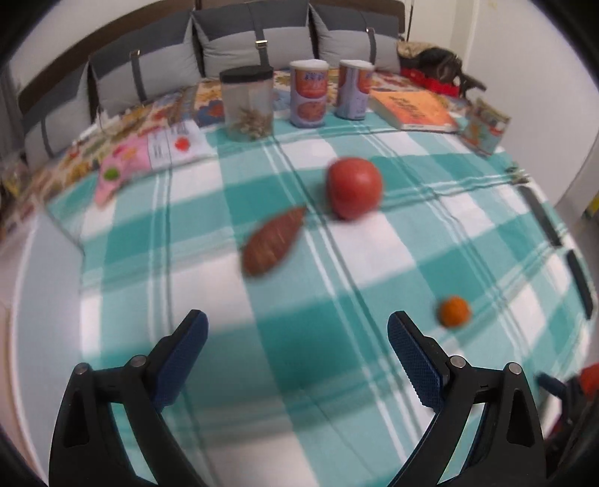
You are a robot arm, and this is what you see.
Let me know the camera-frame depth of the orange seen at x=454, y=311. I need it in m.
Around 0.172 metres.
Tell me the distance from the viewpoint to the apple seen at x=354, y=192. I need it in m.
Approximately 0.213 metres.
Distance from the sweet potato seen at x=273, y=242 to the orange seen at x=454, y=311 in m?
Somewhere around 0.179 metres.
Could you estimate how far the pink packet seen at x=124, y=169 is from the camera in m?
Estimated at 0.269 metres.
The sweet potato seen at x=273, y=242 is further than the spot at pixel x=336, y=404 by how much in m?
Approximately 0.046 metres.
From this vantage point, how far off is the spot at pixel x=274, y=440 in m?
I'd say 0.134 metres.
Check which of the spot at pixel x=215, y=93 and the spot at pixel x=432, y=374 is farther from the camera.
Probably the spot at pixel x=215, y=93.
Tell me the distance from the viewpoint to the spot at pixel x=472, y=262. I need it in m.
Roughly 0.222 metres.
